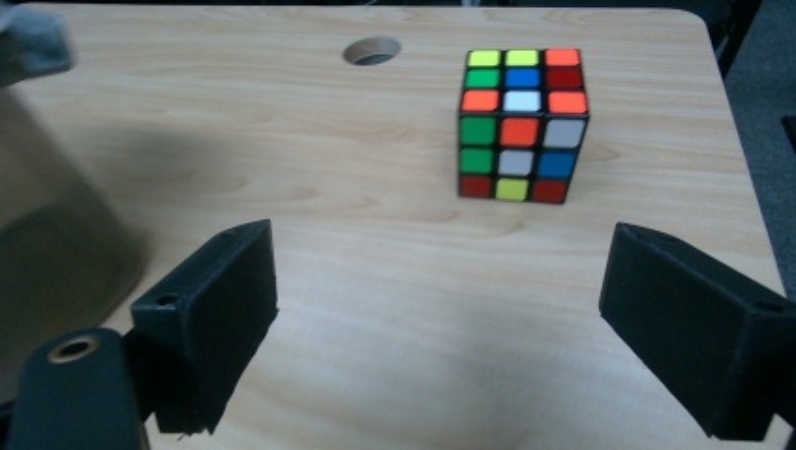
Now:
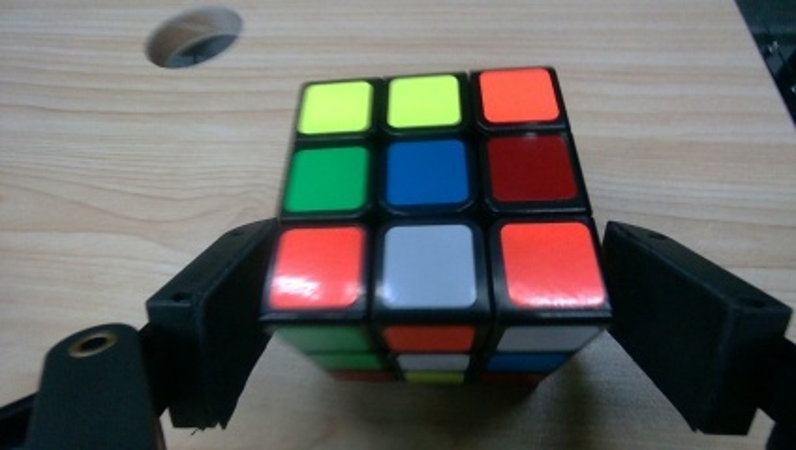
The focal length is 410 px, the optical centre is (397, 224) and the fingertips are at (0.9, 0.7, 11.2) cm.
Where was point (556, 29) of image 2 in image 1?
[595, 58]
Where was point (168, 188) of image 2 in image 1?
[362, 119]
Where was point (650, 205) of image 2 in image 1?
[638, 141]
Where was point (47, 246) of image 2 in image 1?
[301, 139]
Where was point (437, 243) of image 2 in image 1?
[525, 96]
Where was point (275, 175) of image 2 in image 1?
[423, 116]
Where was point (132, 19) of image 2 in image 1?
[333, 40]
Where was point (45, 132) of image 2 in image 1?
[289, 91]
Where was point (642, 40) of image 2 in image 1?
[648, 66]
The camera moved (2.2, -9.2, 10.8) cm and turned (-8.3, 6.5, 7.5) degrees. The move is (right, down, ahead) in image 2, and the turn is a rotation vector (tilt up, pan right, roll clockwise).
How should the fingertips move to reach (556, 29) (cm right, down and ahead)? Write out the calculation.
Same point in image 1: (595, 58)
Lens distortion: small
With the camera's turn undone = (595, 58) rotated by (8.3, -6.5, -7.5) degrees = (525, -29)
Disparity in y = -29 - 29 = -58 px
Pixels from centre = -29 - 224 = -253 px
Depth = (focal length · move down - pixels from centre · move ahead) / disparity = (410 · (-9.2) - (-253) · 10.8) / (-58) = (-3772 - (-2732.4)) / (-58) = -1039.6 / (-58) = 17.9 cm
Right of the camera = (x - centre x) · depth / focal length = (556 - 397) · 17.9 / 410 = 6.9 cm
Down from the camera = (y - centre y) · depth / focal length = (29 - 224) · 17.9 / 410 = -8.5 cm
Offset = (right, down, depth) - fingertips = (6.9, -8.5, 17.9) - (0.9, 0.7, 11.2) = (6.0, -9.2, 6.7) cm
Between the fingers? no
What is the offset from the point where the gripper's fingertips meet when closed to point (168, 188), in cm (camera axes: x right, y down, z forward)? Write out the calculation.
Same point in image 1: (362, 119)
Lens distortion: small
With the camera's turn undone = (362, 119) rotated by (8.3, -6.5, -7.5) degrees = (293, 59)
Disparity in y = 59 - 188 = -129 px
Pixels from centre = 59 - 224 = -165 px
Depth = (focal length · move down - pixels from centre · move ahead) / disparity = (410 · (-9.2) - (-165) · 10.8) / (-129) = (-3772 - (-1782)) / (-129) = -1990 / (-129) = 15.4 cm
Right of the camera = (x - centre x) · depth / focal length = (168 - 397) · 15.4 / 410 = -8.6 cm
Down from the camera = (y - centre y) · depth / focal length = (188 - 224) · 15.4 / 410 = -1.4 cm
Offset = (right, down, depth) - fingertips = (-8.6, -1.4, 15.4) - (0.9, 0.7, 11.2) = (-9.5, -2.1, 4.2) cm
Between the fingers? no
